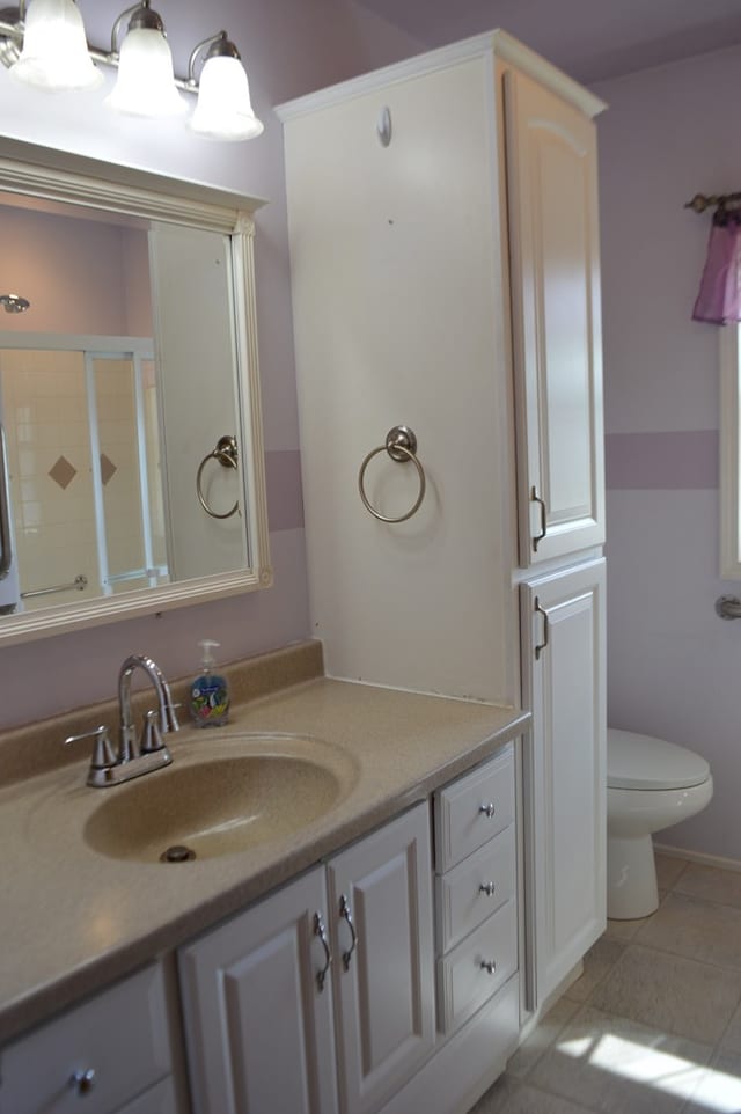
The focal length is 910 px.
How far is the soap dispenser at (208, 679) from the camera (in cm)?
171.8
